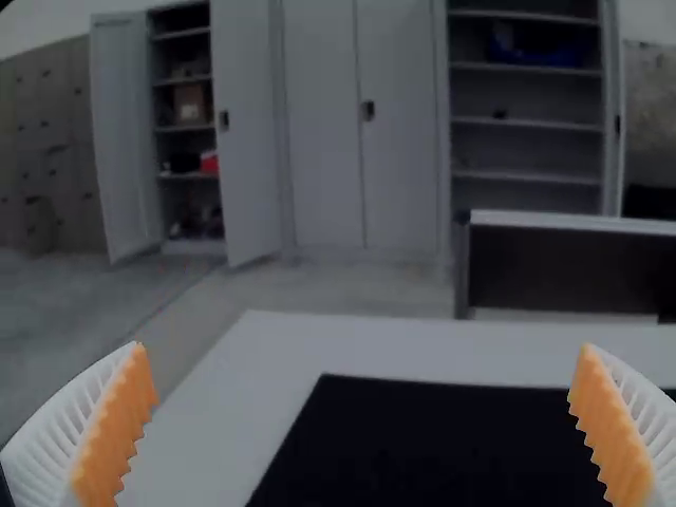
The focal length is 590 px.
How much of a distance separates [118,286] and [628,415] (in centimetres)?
367.4

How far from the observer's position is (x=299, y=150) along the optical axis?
139.19 inches

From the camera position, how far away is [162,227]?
4.007 metres

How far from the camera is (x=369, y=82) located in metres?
3.285

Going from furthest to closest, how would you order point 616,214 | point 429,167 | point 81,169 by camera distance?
point 81,169 > point 429,167 > point 616,214

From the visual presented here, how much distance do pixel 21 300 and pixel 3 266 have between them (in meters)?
0.987

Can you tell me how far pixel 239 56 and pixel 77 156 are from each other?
1.619m

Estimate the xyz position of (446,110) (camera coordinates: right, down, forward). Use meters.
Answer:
(0.442, -0.875, 3.200)

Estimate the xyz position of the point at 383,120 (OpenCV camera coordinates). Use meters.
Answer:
(0.090, -0.840, 3.342)

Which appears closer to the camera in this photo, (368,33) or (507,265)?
(507,265)

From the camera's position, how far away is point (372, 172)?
3465mm

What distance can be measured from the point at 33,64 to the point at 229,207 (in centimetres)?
227.8

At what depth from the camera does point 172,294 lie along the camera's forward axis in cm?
324.4

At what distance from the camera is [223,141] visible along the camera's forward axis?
10.439ft

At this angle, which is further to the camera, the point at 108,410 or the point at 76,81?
the point at 76,81

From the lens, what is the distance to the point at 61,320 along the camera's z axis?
2902 millimetres

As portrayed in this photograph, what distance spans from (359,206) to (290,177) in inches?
18.44

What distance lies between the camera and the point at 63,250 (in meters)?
4.108

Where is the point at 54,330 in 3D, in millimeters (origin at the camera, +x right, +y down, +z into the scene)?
(-1739, 365, 2764)

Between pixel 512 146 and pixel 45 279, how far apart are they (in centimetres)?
334.7

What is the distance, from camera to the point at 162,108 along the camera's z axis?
3.764 metres

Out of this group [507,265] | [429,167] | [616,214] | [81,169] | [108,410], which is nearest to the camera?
[108,410]

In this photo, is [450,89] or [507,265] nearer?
[507,265]
